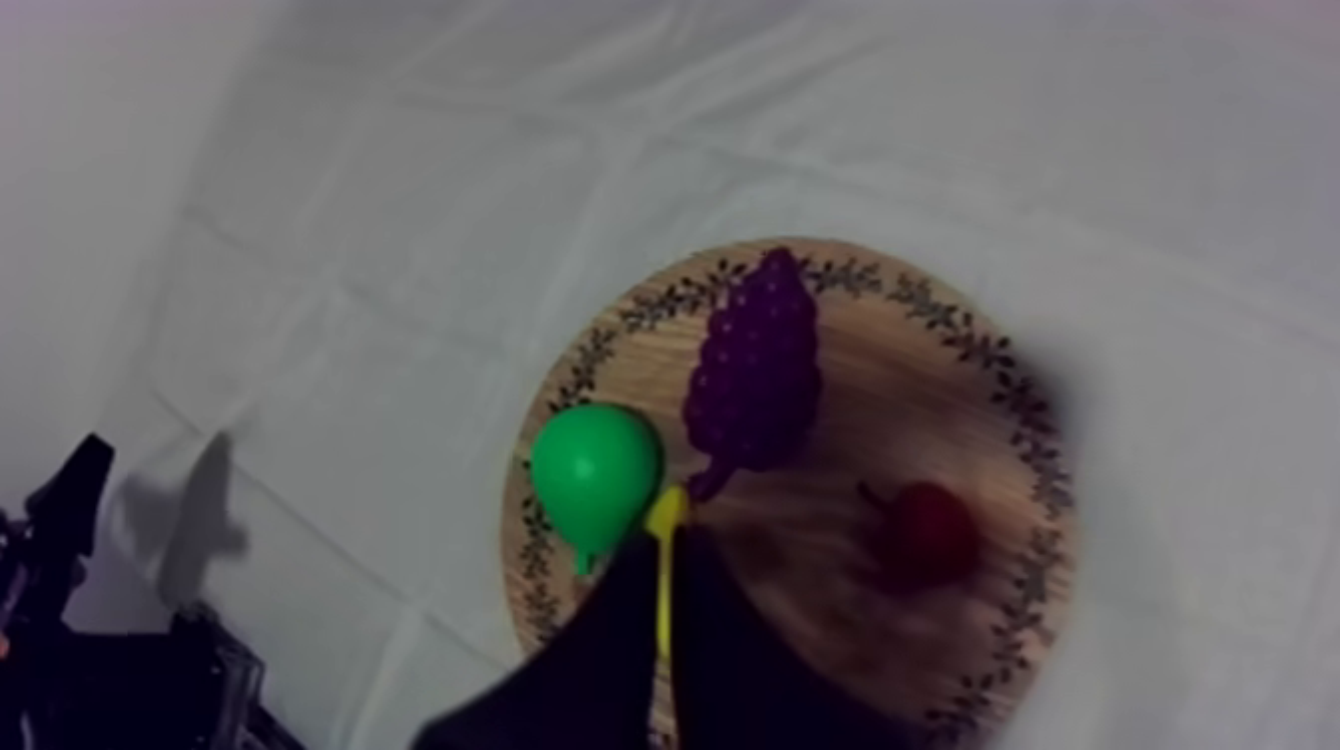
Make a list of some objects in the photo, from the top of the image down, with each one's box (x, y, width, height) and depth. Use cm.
round wooden plate: [502, 237, 573, 511], 38.3 cm
purple toy grapes: [684, 247, 138, 254], 36.9 cm
green toy pear: [530, 403, 132, 171], 38.0 cm
red toy cherry: [857, 483, 124, 109], 33.1 cm

